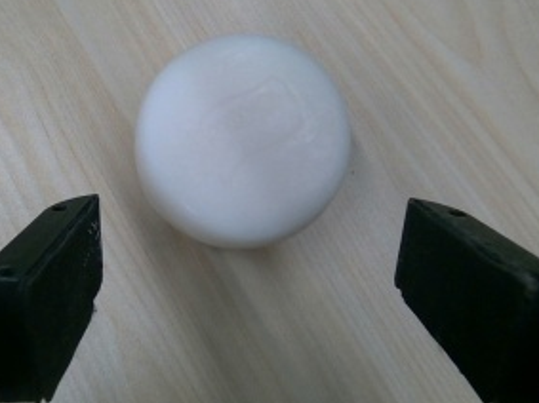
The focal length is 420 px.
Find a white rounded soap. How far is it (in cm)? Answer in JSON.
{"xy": [244, 126], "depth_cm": 11.9}
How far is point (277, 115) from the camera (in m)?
0.119
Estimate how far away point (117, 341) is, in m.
0.145
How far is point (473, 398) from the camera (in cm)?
14.7
